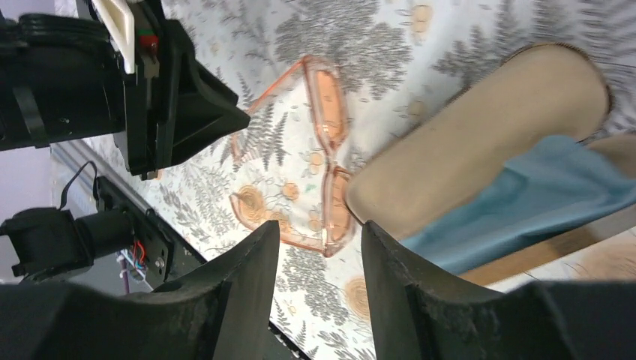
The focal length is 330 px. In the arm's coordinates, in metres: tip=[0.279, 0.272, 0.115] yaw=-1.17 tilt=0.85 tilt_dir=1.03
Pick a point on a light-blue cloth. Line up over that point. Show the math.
Light-blue cloth: pixel (559, 187)
Where the gripper would land: (396, 184)
Error right in the image ≈ 0.093 m
Error up in the image ≈ 0.009 m
Image right, in the arm's axes = (cos(yaw), sin(yaw)) = (cos(-1.17), sin(-1.17)) = (0.390, -0.921)
Image up, in the arm's axes = (-sin(yaw), cos(yaw)) = (0.921, 0.390)
Move = error right × image right + error up × image up = 0.093 × (0.390, -0.921) + 0.009 × (0.921, 0.390) = (0.045, -0.082) m
Target = tip + move = (0.279, 0.272) + (0.045, -0.082) = (0.324, 0.190) m
Length of the move = √(0.045² + (-0.082)²) = 0.094 m
Lined up to begin with (within 0.02 m)? 0.094 ≥ 0.02, so no
